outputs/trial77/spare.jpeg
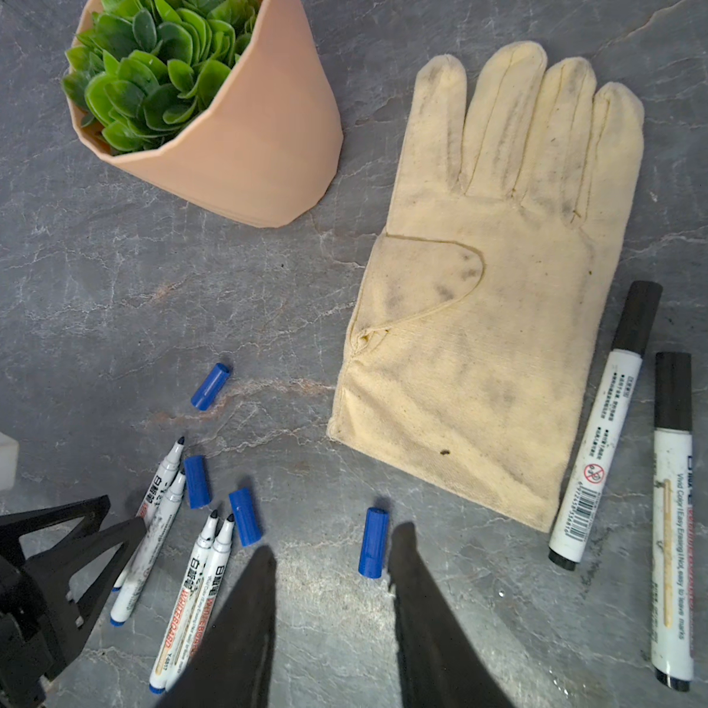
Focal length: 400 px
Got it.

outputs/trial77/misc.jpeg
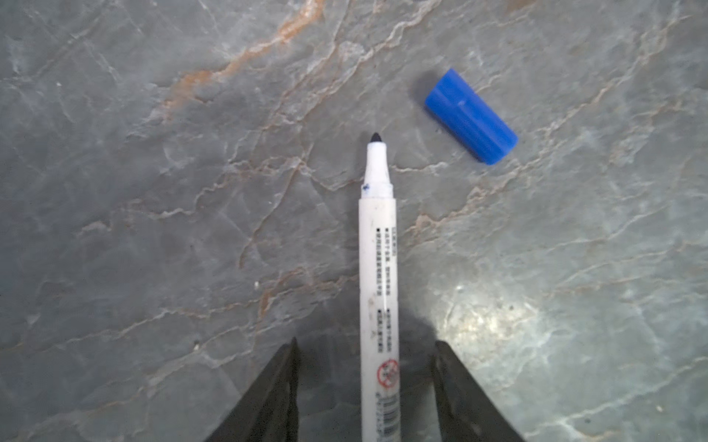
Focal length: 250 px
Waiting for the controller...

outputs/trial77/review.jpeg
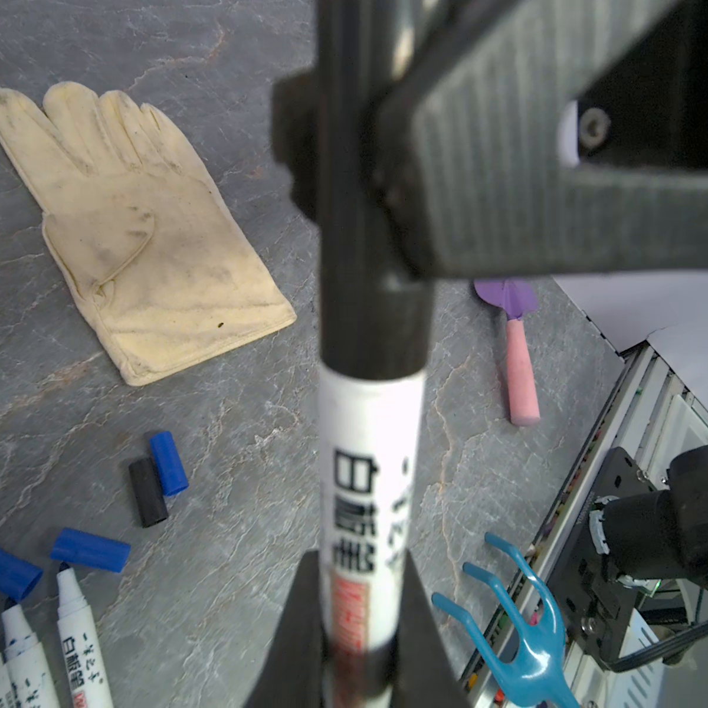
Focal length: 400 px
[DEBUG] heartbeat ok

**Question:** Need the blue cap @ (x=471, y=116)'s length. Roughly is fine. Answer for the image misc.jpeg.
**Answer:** 34mm.

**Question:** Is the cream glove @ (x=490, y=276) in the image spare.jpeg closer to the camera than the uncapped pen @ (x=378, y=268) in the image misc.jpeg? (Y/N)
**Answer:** N.

